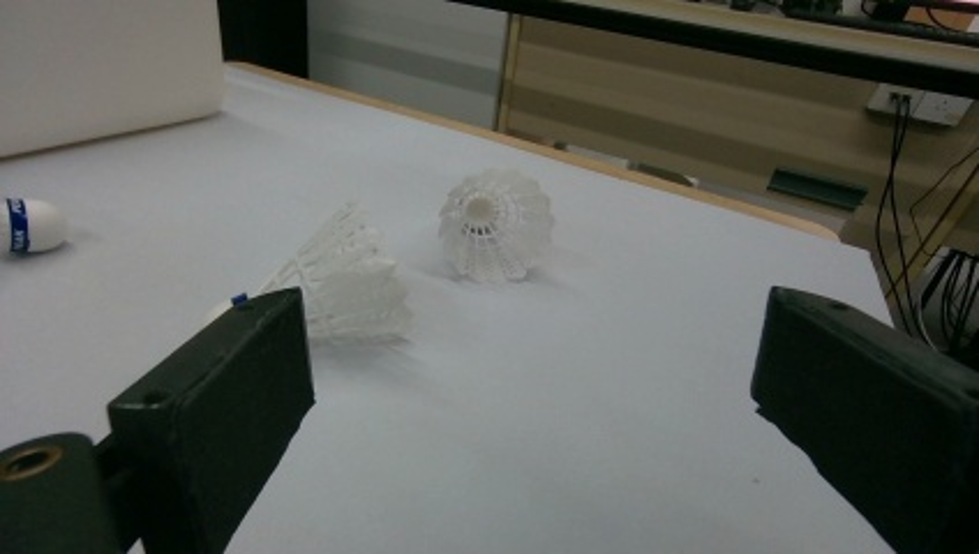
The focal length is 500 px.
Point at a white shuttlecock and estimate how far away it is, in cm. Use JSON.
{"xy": [497, 220], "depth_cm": 27.6}
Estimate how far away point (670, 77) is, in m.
1.332
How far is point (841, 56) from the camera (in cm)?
89.9
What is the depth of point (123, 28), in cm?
35.5
